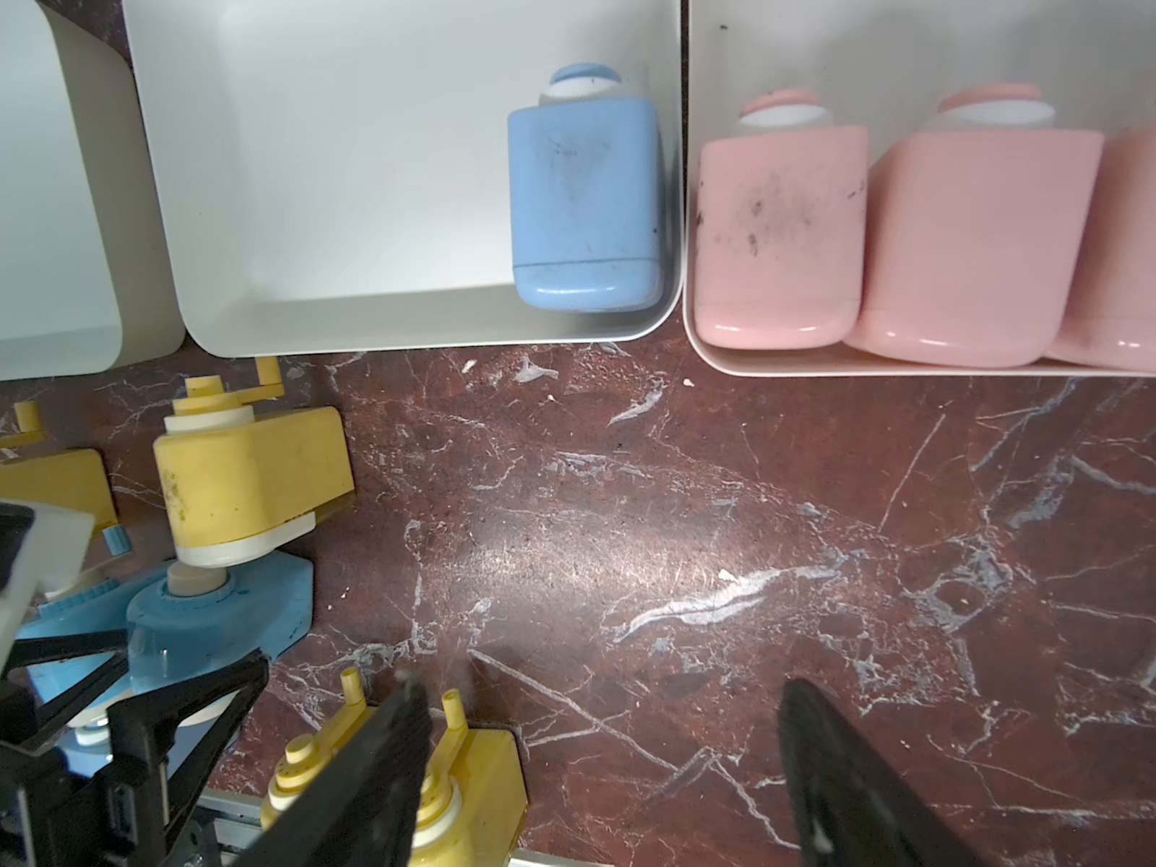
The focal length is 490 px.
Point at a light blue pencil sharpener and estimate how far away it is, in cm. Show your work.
Pixel: (581, 142)
Edges: (511, 191), (660, 185)
Span in pixels = √((660 - 511)² + (191 - 185)²) = 149 px
True span ≈ 5.3 cm
Depth = focal length × true span / span in pixels = 490 × 5.3 / 149 = 17.4 cm
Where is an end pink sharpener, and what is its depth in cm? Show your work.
Pixel: (783, 178)
Edges: (696, 216), (863, 225)
Span in pixels = √((863 - 696)² + (225 - 216)²) = 167 px
True span ≈ 5.2 cm
Depth = focal length × true span / span in pixels = 490 × 5.2 / 167 = 15.3 cm
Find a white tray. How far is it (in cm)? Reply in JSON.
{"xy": [326, 113], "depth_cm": 26.5}
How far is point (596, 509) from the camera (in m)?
0.276
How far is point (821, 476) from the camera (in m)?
0.246
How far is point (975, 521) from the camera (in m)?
0.234
